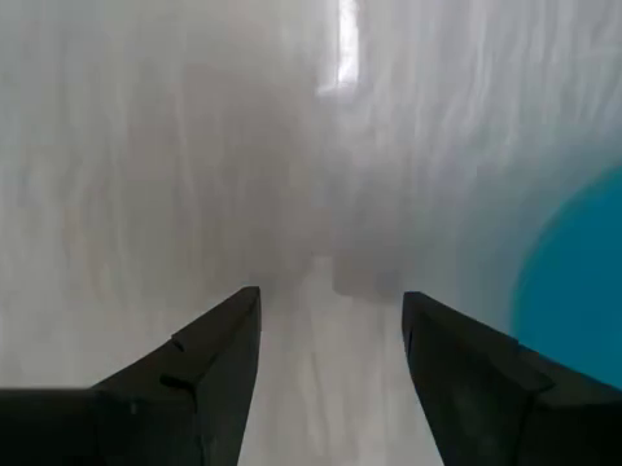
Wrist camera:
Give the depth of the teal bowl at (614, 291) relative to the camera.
11.7 cm
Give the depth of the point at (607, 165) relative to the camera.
10.7 cm
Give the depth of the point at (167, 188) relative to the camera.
9.2 cm
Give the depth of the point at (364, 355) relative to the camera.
11.0 cm
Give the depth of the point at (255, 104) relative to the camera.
9.1 cm
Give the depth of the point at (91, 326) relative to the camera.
9.8 cm
